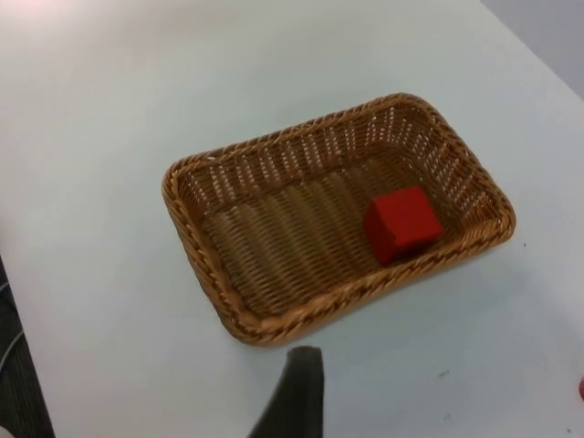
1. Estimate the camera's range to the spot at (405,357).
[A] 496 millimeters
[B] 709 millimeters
A
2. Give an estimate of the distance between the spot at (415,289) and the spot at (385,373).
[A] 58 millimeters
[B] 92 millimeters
B
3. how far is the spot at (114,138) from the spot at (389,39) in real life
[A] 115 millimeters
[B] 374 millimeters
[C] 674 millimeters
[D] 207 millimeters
B
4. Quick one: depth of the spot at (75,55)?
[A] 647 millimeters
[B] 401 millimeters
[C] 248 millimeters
A
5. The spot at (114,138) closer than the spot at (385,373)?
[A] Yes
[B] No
B
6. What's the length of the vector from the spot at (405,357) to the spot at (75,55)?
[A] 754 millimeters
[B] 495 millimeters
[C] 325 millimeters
B
